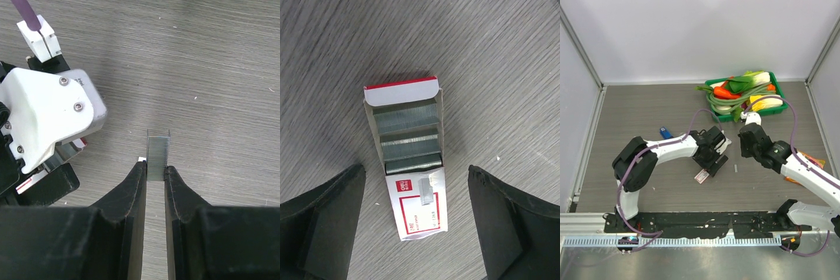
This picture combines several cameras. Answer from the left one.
The staples located at (159, 150) lies at roughly 142 millimetres from the camera.
From where the picture was taken, pixel (158, 87) is about 288 millimetres away.
The 3D distance between pixel (170, 84) and the staples located at (159, 150) comes to 165 millimetres.
Of pixel (151, 37) and pixel (24, 128), the shallower in depth is pixel (24, 128).
Relative to the camera, pixel (150, 222) sits at a depth of 295 millimetres.
distance from pixel (29, 92) to pixel (150, 222) is roughly 216 millimetres
Between pixel (170, 84) and pixel (29, 92), the one that comes first in depth is pixel (29, 92).
